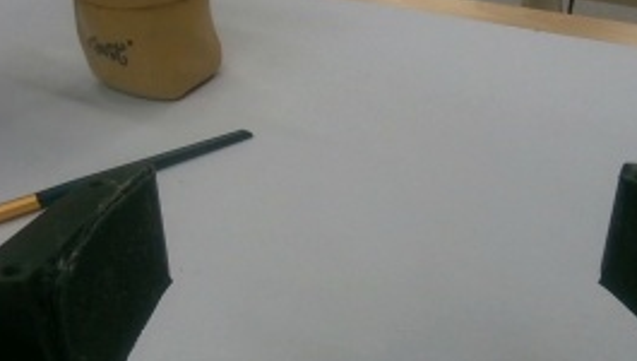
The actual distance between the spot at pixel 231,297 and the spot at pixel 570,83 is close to 9.8 inches.
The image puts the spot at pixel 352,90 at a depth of 13.0 inches.
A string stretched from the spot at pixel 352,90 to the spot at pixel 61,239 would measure 10.7 inches.
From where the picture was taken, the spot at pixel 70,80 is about 14.2 inches away.
